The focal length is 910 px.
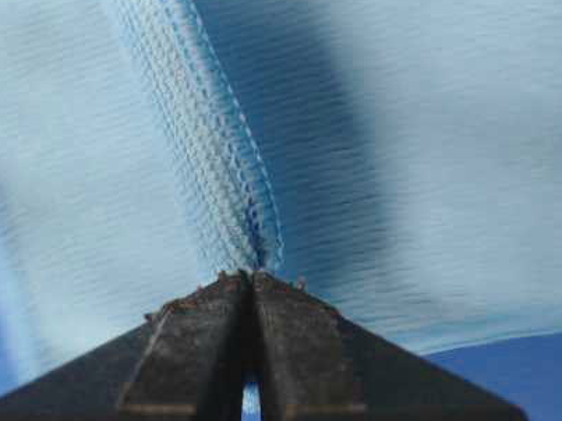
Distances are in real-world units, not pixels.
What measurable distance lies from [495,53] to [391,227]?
41 mm

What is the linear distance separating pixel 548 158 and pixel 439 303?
3.6cm

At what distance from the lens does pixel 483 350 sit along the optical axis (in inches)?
7.44

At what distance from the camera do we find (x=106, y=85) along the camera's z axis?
0.197 meters

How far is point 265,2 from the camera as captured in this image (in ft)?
0.633

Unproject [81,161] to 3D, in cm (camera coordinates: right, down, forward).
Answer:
(-4.4, -1.1, 19.8)

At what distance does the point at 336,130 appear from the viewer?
0.191m

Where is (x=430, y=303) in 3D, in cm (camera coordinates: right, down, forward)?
(3.1, 1.9, 18.8)

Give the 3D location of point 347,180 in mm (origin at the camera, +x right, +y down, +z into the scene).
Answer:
(14, -6, 190)

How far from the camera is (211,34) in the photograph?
19.5cm

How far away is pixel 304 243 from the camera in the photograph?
0.630 ft

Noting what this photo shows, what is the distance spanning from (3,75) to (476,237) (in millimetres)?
108

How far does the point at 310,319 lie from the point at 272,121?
86 mm

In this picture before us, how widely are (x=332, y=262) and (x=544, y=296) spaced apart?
44 millimetres

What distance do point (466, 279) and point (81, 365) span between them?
111 mm

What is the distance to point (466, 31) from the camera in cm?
18.7

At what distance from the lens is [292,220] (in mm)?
192

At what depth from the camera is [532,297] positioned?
0.608 ft
